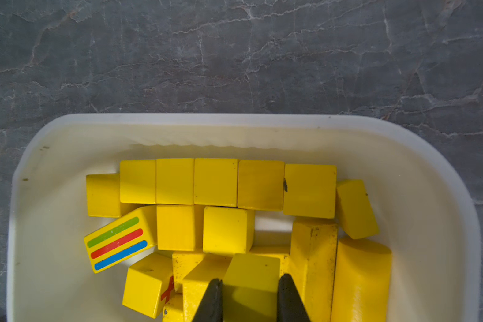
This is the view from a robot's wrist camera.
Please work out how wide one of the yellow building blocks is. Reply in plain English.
Probably around 0.030 m.
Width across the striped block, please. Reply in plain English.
I'd estimate 0.028 m.
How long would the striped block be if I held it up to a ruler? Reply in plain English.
Around 0.059 m, longest side.
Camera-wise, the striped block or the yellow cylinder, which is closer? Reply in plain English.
The yellow cylinder is closer to the camera.
